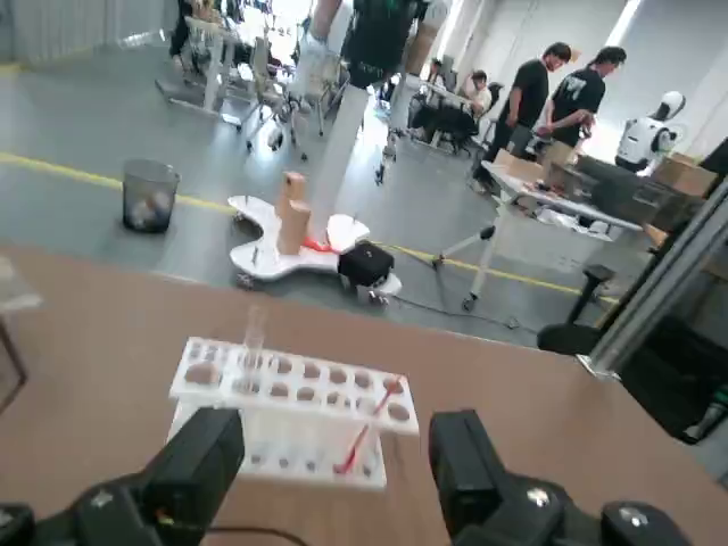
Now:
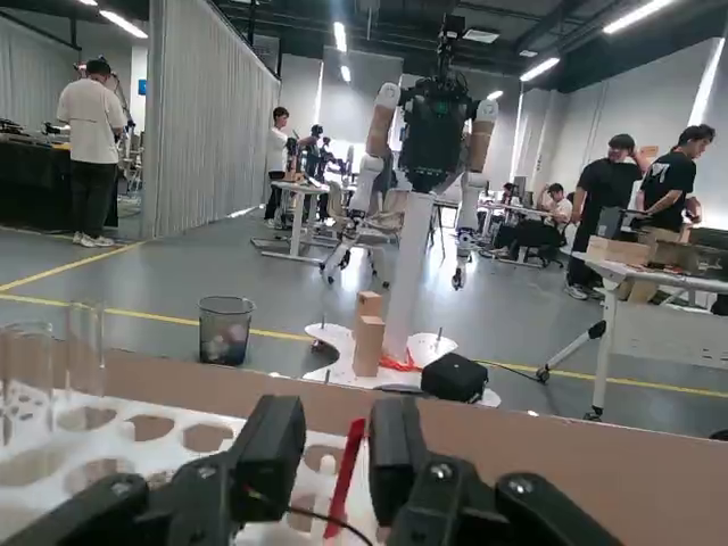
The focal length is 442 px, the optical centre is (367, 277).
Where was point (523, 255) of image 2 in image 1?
[437, 139]
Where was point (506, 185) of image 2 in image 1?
[434, 61]
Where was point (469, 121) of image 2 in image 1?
[416, 20]
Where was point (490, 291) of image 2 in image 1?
[402, 175]
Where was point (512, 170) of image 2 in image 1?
[442, 44]
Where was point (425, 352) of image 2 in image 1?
[342, 235]
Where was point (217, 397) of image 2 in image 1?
[248, 320]
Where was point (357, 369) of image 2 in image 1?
[281, 247]
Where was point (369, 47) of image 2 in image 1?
out of view
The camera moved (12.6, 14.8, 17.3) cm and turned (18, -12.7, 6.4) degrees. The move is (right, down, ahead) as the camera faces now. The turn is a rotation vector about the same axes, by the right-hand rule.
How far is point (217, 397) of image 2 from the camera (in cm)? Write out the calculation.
Same point in image 1: (248, 320)
Lens distortion: small
With the camera's turn undone = (248, 320) rotated by (-18, 12.7, -6.4) degrees = (357, 474)
Parallax in x = 357 - 217 = 140 px
Pixels from centre = 357 - 367 = -10 px
Depth = (focal length * move right - pixels from centre * move ahead) / parallax = (442 * 12.6 - (-10) * 17.3) / 140 = (5569.2 - (-173)) / 140 = 5742.2 / 140 = 41.0 cm
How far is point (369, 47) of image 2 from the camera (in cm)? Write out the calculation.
Same point in image 1: out of view, so can't triangulate
Estimated depth ~ 682.6 cm
